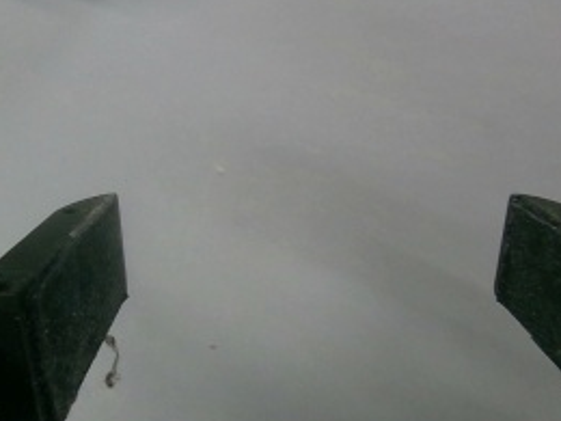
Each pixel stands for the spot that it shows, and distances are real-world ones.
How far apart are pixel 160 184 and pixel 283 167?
42 millimetres

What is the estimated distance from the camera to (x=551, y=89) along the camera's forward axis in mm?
138

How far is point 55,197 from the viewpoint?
0.539ft

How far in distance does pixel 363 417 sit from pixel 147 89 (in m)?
0.128

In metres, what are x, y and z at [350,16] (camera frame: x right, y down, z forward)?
(0.024, -0.066, 0.158)

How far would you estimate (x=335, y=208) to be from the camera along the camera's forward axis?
0.469 ft

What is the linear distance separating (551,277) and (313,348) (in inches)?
2.82

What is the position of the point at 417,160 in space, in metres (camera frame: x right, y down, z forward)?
(0.041, -0.015, 0.141)

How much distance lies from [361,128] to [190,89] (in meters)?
0.062

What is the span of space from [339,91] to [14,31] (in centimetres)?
13.9

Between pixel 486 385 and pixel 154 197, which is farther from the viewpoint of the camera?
pixel 154 197

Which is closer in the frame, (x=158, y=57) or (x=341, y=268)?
(x=341, y=268)

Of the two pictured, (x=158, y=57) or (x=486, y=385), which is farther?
(x=158, y=57)

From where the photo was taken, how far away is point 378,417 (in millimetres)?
127

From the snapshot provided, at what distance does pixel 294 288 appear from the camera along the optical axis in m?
0.140

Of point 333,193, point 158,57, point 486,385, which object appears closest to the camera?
point 486,385

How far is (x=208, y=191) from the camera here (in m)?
0.153

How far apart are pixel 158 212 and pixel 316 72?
0.070m

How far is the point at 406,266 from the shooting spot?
0.135 metres

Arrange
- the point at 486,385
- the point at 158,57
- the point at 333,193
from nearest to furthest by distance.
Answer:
the point at 486,385 → the point at 333,193 → the point at 158,57

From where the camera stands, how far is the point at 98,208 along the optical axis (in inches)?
3.45

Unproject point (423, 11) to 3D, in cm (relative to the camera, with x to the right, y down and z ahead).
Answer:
(4.7, -6.5, 15.2)

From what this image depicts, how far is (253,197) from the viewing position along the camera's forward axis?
0.149 meters
